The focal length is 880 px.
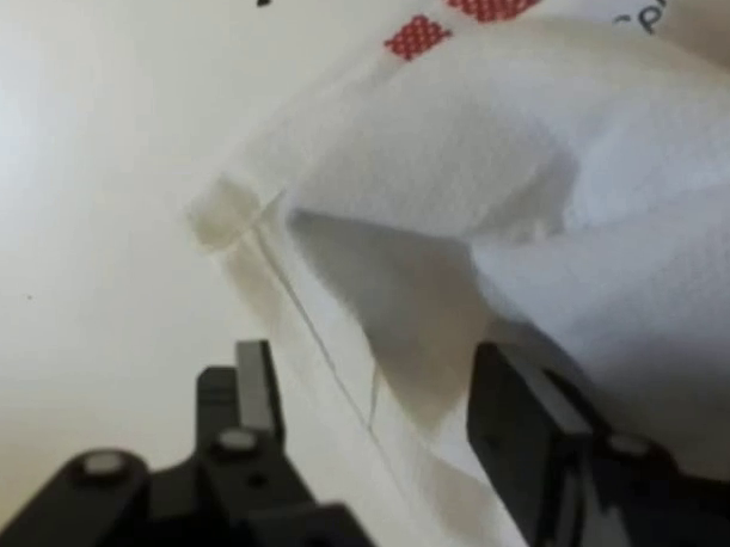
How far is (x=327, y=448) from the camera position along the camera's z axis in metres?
0.227

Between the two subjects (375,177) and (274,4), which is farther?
(274,4)

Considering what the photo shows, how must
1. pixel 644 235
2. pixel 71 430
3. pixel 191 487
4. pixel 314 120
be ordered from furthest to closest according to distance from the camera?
pixel 71 430, pixel 314 120, pixel 644 235, pixel 191 487

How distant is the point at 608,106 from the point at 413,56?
0.142 feet

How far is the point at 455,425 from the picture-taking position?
0.189 metres

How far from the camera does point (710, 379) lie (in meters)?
0.156

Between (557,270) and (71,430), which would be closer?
(557,270)

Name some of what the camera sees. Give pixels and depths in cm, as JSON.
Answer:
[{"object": "towel", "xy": [713, 192], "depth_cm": 14.8}]

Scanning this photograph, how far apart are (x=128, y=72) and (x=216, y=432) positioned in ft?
0.360

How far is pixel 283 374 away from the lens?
223 millimetres

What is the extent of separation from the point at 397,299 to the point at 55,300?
0.113m

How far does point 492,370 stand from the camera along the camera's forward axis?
0.547 feet

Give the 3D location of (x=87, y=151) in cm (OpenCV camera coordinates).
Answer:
(-7.3, -3.2, 22.3)

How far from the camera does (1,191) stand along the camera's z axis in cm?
23.5

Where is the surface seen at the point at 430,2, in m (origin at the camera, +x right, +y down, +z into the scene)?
(0.013, -0.055, 0.186)

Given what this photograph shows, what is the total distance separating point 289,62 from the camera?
0.199 meters

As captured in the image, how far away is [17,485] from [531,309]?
18.9cm

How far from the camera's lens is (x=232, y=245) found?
0.211m
